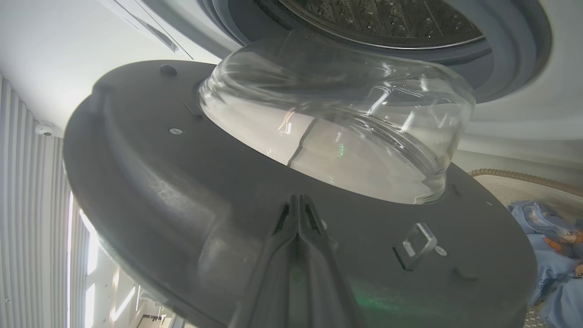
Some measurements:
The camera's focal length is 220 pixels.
does point (494,116) exceed 0.6 m in distance from the camera
Write 1 for yes and 0 for no. 0
Compute the depth of point (515,99) in camera coordinates. Answer in metres. 0.268 m
Give me the direct distance from point (515,99) to point (494,116). Answer in metres. 0.058 m
